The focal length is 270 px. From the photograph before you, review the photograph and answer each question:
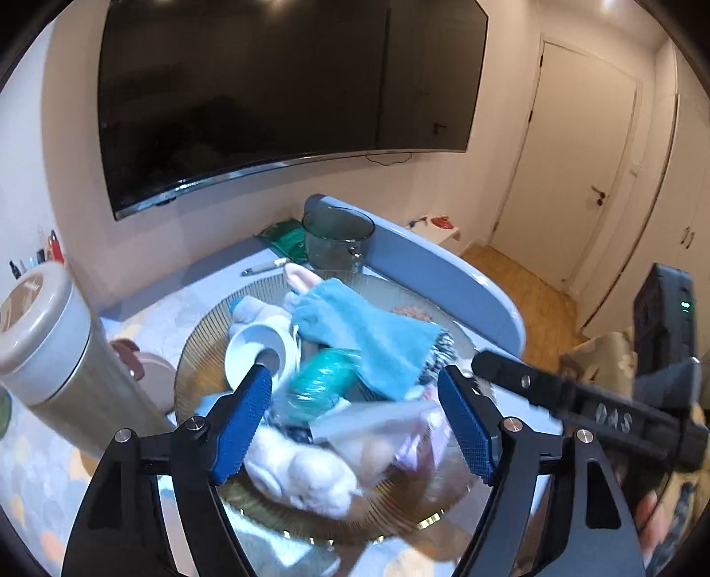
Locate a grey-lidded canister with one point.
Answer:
(48,350)

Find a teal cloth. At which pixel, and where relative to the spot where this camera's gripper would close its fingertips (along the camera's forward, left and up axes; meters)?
(368, 333), offset (0.087, -0.014, 0.004)

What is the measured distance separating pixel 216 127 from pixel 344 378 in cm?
28.3

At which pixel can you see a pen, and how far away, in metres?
[263, 266], 0.402 metres

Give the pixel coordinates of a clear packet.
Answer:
(381, 421)

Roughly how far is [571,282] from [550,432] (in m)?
2.420

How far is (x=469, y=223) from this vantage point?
5.627 ft

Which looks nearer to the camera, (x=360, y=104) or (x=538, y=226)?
(x=360, y=104)

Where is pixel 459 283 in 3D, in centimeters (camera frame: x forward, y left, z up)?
(36.2, -15.1, 1.7)

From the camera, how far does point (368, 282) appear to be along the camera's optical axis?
324mm

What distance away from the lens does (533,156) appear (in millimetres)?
1625

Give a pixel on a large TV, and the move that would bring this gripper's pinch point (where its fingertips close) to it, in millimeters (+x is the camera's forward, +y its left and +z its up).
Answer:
(284,89), offset (128, 83, 291)

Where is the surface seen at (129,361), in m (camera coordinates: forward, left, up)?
(0.159, 0.177, -0.052)

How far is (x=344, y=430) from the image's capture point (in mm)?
151

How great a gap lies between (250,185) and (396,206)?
1.785 feet

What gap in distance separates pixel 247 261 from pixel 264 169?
165mm

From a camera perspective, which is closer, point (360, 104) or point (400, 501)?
point (400, 501)

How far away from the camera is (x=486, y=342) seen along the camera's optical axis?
35.3 cm

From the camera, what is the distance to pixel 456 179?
109.2cm

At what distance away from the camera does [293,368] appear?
0.208 m

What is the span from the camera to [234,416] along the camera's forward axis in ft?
0.264

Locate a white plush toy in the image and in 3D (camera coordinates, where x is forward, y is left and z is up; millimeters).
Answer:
(306,479), at (116, 23, -95)

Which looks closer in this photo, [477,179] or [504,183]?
[477,179]
